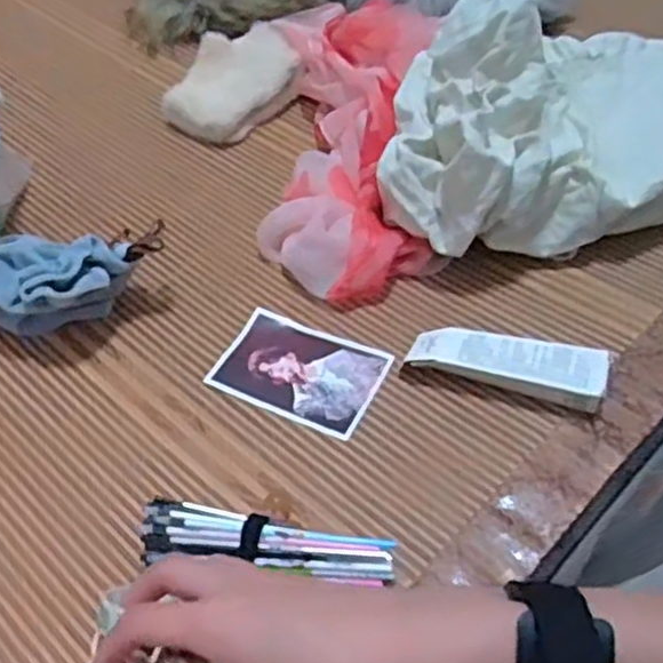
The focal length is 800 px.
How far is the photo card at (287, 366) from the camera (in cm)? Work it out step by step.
Edge pixels: (229, 346), (372, 402)
Real size ≈ 10.2 cm
Size in the image = √((372 - 229)² + (402 - 346)²) = 154 px
Distance = focal length × real size / size in the image = 800 × 10.2 / 154 = 53.0 cm
